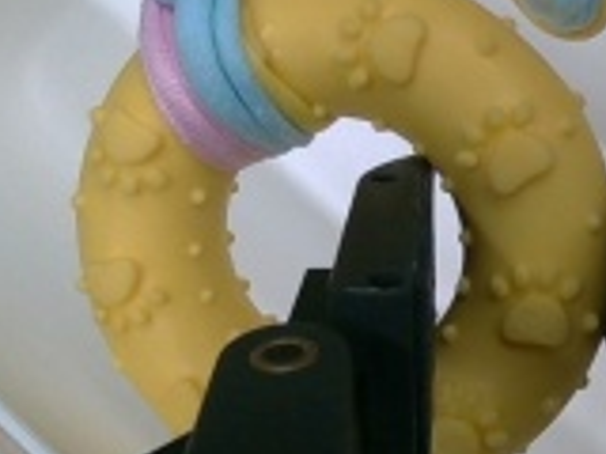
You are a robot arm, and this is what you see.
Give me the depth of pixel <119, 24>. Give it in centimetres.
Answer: About 29.0 cm.
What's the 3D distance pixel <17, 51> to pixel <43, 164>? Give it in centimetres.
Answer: About 3.7 cm.
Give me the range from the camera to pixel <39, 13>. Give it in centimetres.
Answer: About 28.3 cm.
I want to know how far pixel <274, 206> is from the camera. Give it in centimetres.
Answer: About 27.0 cm.
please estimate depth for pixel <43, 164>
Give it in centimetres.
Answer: About 28.5 cm.
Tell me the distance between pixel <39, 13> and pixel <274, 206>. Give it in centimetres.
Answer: About 9.9 cm.
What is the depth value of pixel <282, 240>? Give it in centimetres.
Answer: About 26.7 cm.
